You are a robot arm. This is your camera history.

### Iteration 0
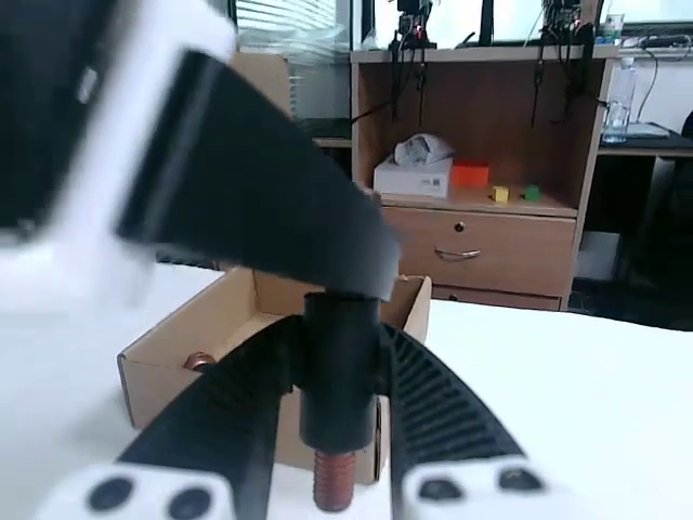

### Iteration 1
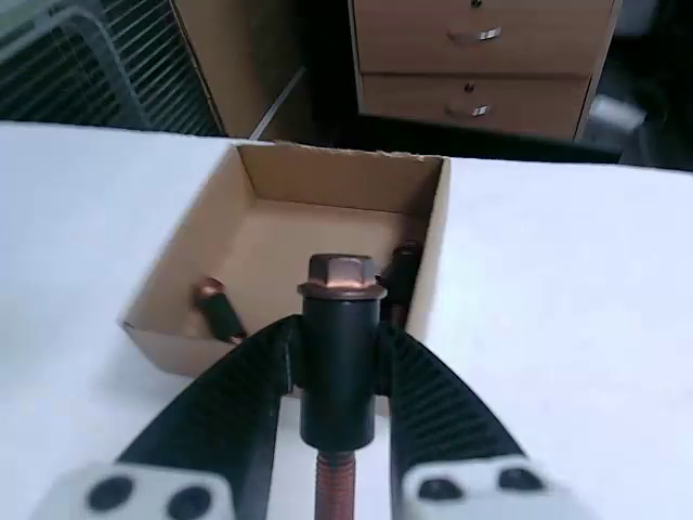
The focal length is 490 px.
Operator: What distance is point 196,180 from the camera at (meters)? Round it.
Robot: Looks like 0.4 m.
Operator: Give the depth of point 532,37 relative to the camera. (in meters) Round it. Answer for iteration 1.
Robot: The camera is 1.0 m from point 532,37.
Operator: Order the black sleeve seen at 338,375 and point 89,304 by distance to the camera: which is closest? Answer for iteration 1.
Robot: The black sleeve seen at 338,375 is in front.
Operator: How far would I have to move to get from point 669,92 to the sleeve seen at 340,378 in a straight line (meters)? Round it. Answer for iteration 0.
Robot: Just about 1.9 m.
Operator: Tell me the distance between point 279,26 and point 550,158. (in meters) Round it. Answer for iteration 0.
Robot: It's about 1.0 m.
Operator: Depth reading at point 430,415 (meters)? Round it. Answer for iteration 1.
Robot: It's about 0.1 m away.
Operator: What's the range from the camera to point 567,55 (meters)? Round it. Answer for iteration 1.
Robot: It's about 1.0 m away.
